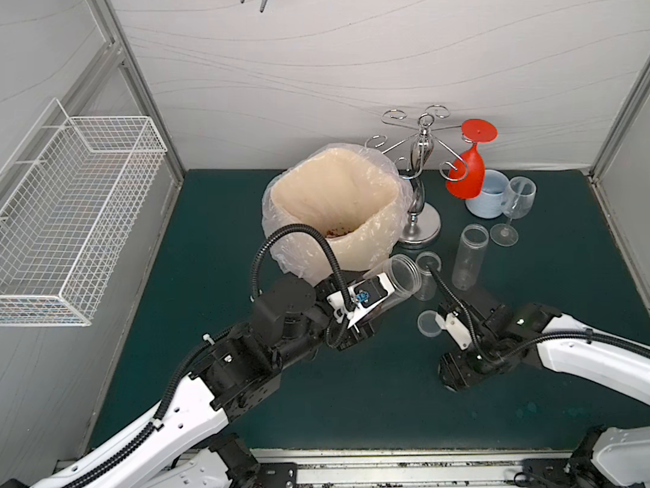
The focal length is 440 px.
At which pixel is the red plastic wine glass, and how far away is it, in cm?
(460, 183), 102.8 cm
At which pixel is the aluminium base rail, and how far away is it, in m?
(466, 484), 0.766 m
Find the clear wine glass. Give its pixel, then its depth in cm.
(519, 200), 99.6 cm
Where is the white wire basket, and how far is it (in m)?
(46, 240), 0.699 m
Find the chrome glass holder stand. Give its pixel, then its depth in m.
(422, 226), 1.125 m
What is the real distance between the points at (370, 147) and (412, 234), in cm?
32.5
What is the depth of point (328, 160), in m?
0.915
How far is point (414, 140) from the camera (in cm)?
90.8
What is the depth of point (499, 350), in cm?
61.2
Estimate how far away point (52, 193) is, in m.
0.734
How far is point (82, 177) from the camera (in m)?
0.785
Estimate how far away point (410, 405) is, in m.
0.839
